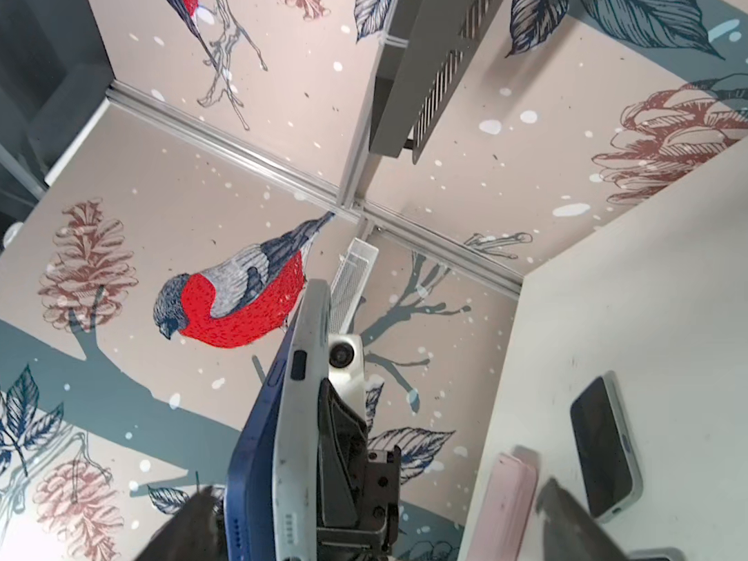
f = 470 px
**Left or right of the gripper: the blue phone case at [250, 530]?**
Left

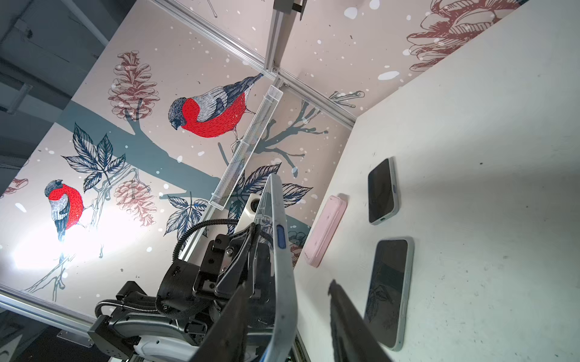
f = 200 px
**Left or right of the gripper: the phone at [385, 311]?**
Right

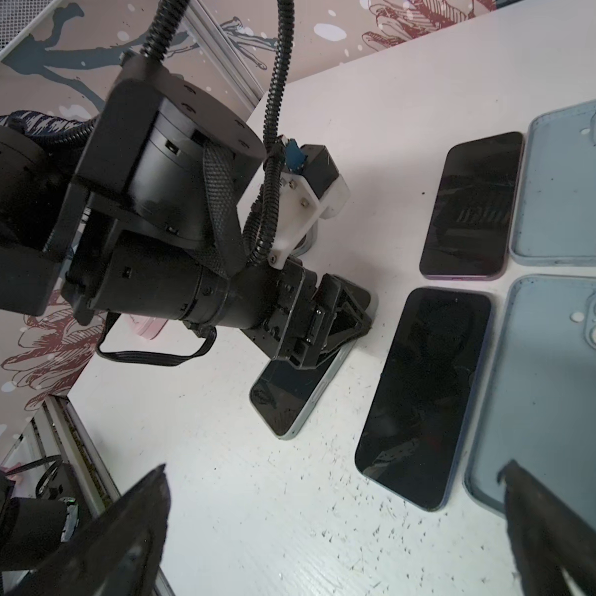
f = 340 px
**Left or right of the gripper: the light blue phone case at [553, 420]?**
Right

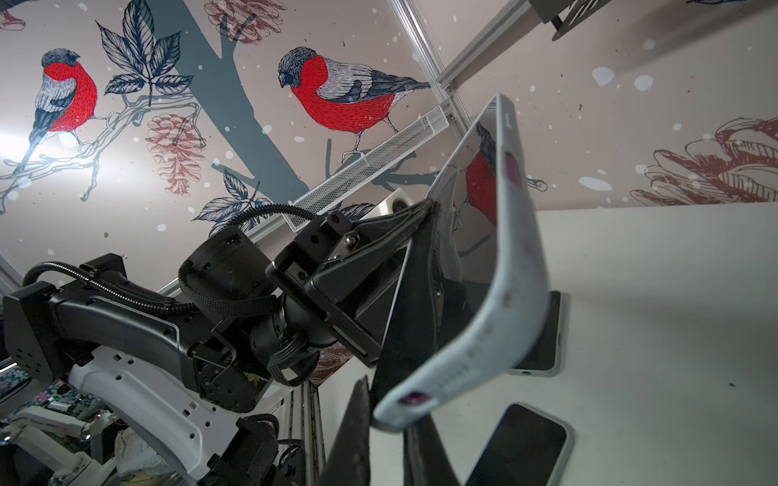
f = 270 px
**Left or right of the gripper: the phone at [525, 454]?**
Right

